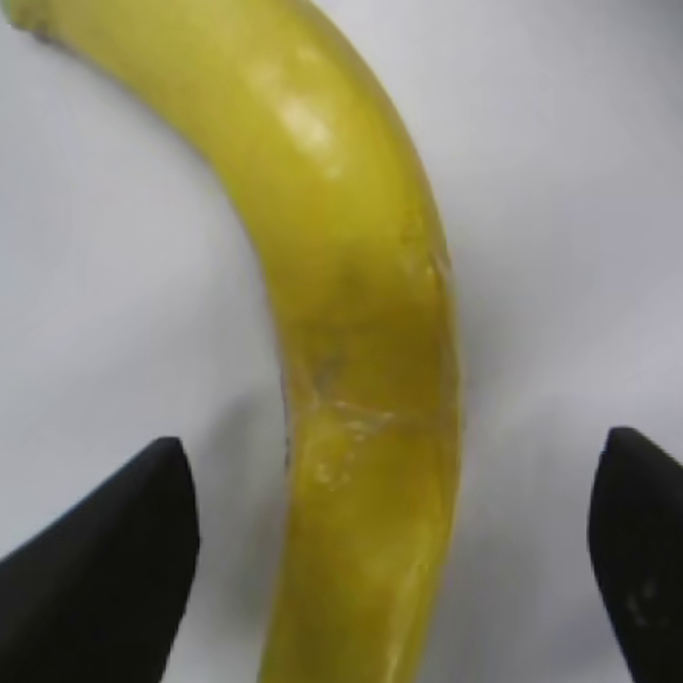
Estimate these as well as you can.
How should the TCP move, along its own three axes, to reach the banana near (359, 353)? Round it. Tell me briefly.

Estimate: 1 centimeter left, 2 centimeters up and 1 centimeter forward.

